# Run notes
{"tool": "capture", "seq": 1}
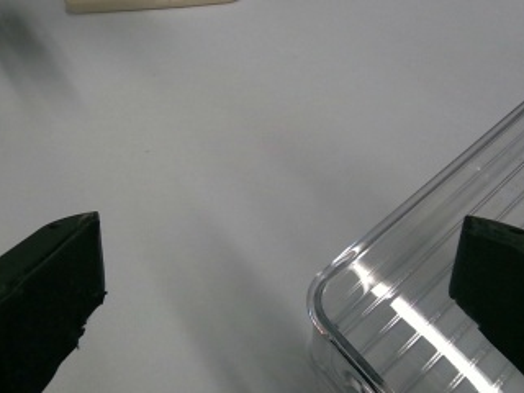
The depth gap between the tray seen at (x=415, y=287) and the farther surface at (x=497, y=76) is 60mm.
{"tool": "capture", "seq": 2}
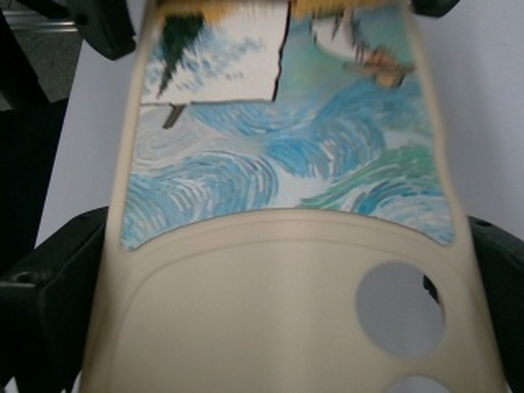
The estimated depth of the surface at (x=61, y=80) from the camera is 768mm.
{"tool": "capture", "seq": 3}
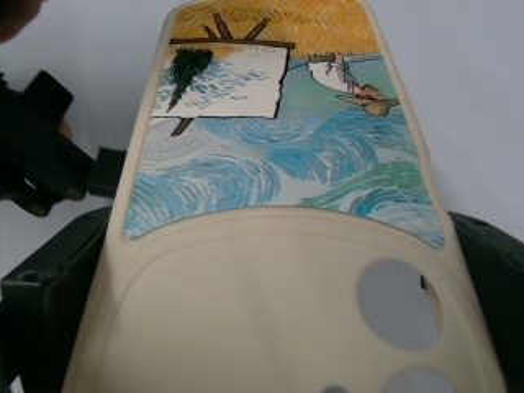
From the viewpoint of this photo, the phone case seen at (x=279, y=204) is 72mm away.
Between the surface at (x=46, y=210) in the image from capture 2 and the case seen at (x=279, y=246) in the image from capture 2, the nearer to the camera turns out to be the case seen at (x=279, y=246) in the image from capture 2.
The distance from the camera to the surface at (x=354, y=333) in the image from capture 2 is 62mm.
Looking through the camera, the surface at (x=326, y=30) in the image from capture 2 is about 88mm away.
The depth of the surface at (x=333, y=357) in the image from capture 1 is 153mm.
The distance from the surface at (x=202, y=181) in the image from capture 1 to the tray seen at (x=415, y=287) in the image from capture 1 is 124mm.
